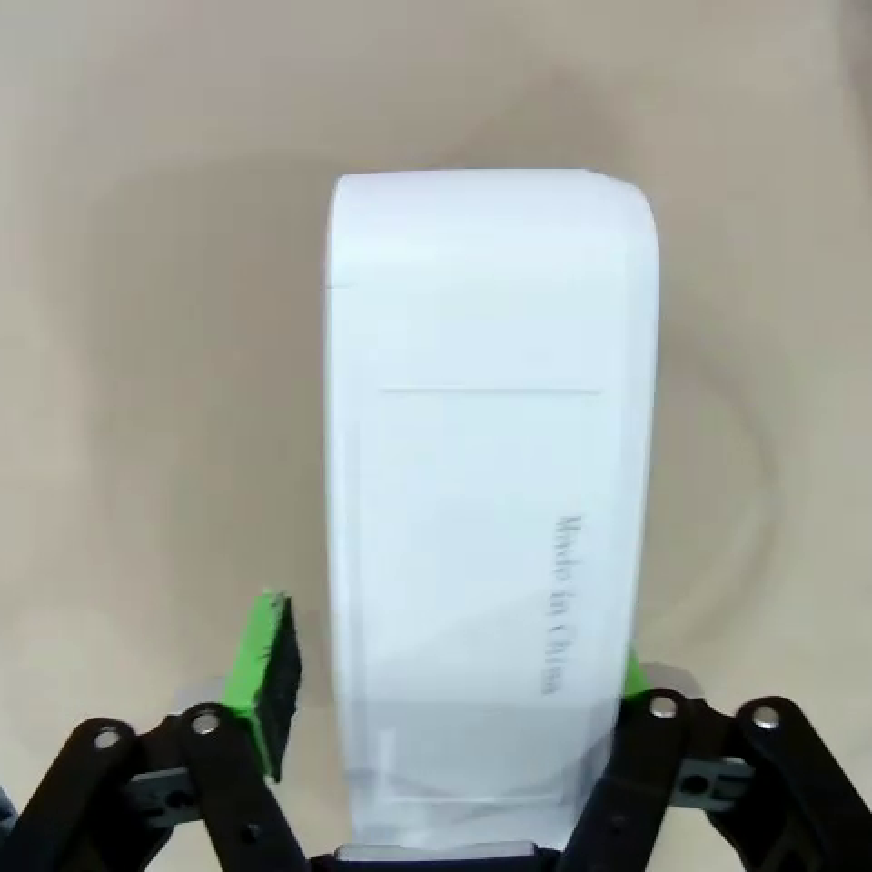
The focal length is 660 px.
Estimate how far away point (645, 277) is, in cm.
8.9
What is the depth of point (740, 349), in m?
0.16
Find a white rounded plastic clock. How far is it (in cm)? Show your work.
Pixel: (489, 453)
Opposite edges: (327, 508), (645, 508)
Apparent span = 645 - 327 = 318 px
Real span: about 4.8 cm
Depth = focal length * real span / apparent span = 660 * 4.8 / 318 = 10.0 cm
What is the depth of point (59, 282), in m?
0.15
